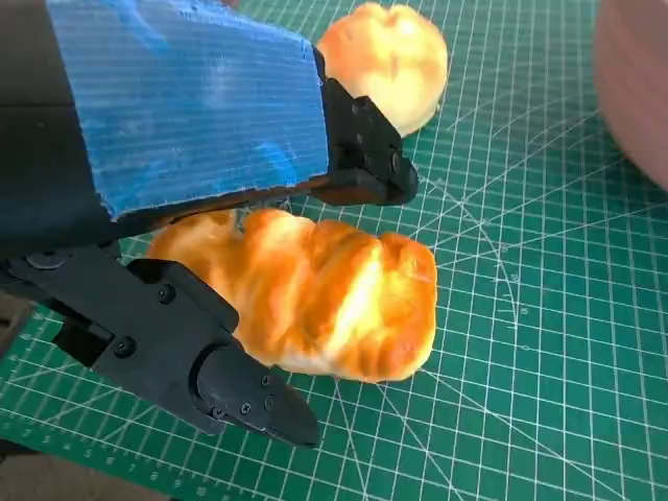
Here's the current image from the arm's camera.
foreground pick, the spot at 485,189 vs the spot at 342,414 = the spot at 342,414
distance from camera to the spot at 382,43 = 0.199 meters
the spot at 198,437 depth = 0.159 meters
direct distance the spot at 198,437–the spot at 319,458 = 0.048 meters
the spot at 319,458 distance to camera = 0.153 meters
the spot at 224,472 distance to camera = 0.152 meters
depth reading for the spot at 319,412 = 0.161 meters
